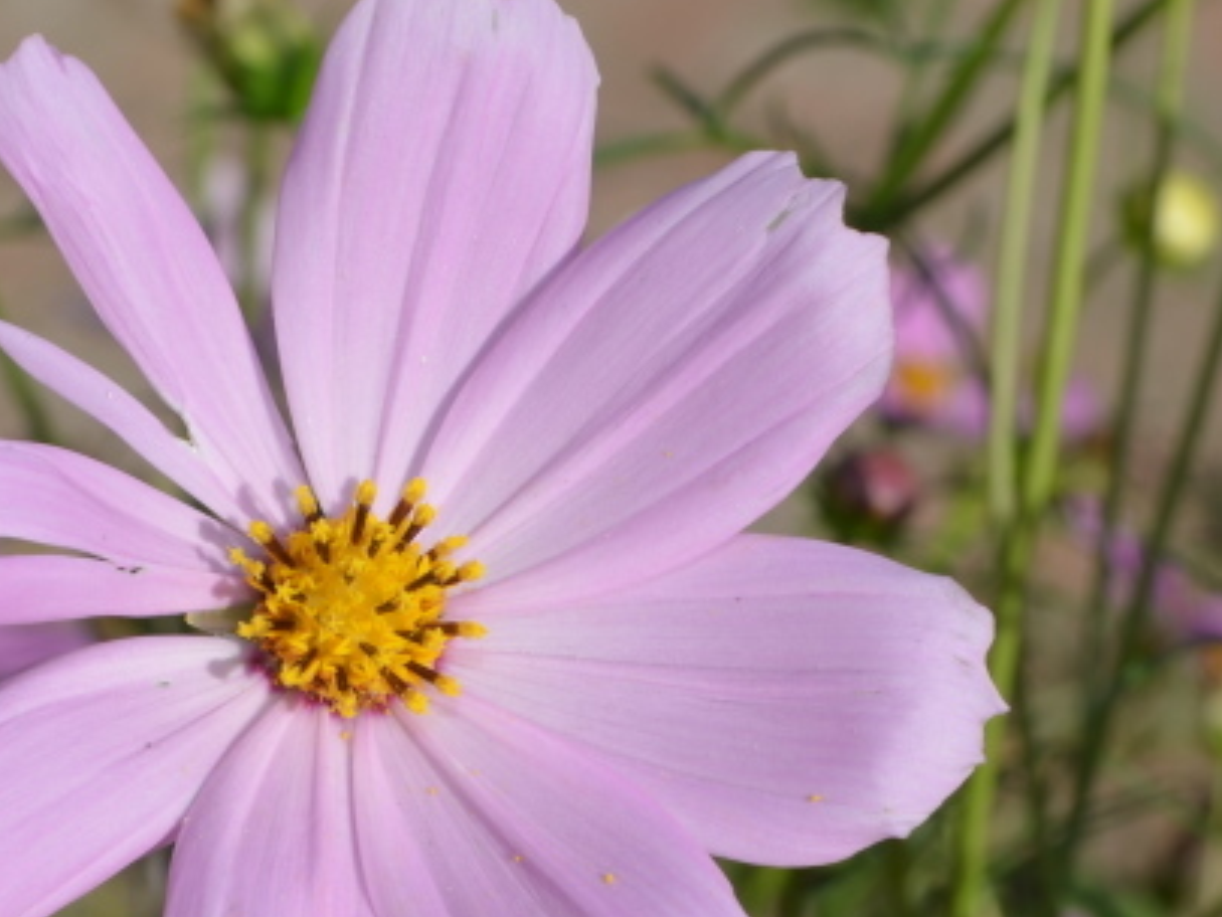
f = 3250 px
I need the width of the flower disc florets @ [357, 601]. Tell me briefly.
Close to 1.6cm.
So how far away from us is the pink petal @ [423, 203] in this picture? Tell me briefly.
I'd estimate 19.4cm.
